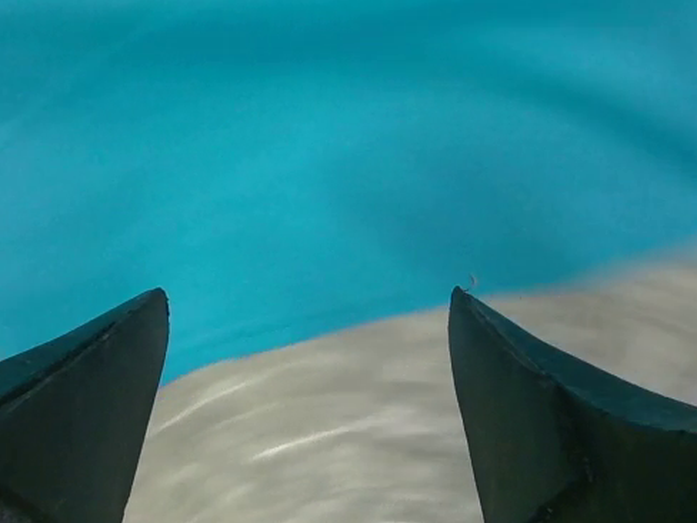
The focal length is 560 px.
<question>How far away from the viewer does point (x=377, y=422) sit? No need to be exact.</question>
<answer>12 inches</answer>
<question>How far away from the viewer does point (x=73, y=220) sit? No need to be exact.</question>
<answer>9 inches</answer>
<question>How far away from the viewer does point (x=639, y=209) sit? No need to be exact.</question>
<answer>11 inches</answer>
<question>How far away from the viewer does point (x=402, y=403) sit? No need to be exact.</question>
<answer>12 inches</answer>
